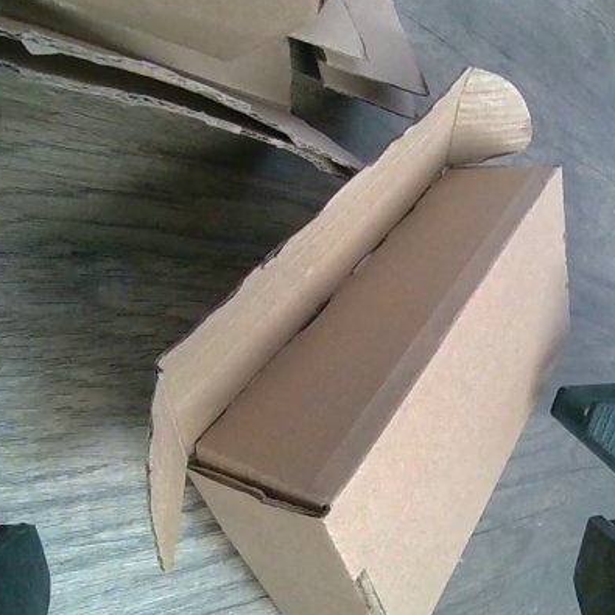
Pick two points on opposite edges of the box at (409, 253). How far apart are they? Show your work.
Physical size ≈ 21.0 cm
Edges: (255, 572), (495, 76)
Apparent size = √((495 − 255)² + (572 − 76)²) = 551 px
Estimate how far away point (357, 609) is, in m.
0.182
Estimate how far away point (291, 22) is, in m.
0.175
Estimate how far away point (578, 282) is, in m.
0.419
